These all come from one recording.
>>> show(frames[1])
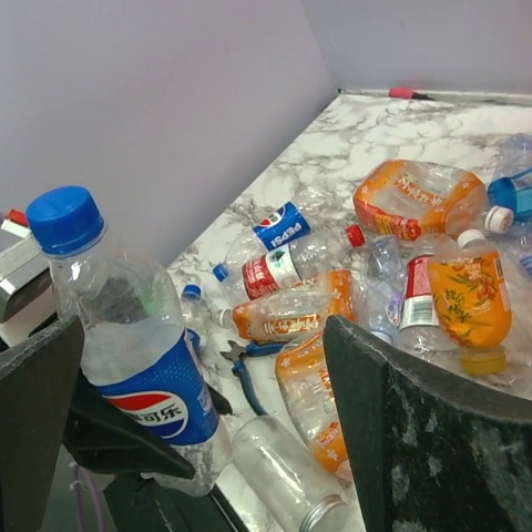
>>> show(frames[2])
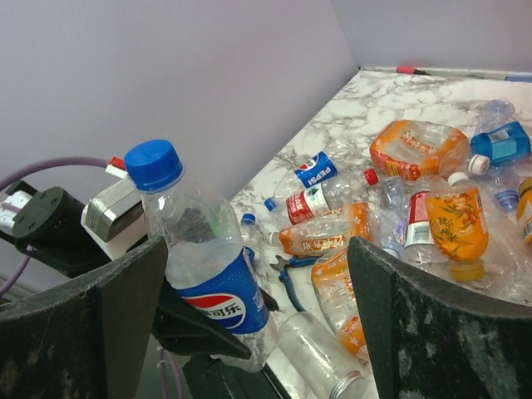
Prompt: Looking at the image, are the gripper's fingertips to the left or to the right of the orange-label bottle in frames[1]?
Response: Left.

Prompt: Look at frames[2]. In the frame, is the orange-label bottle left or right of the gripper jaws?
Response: Right.

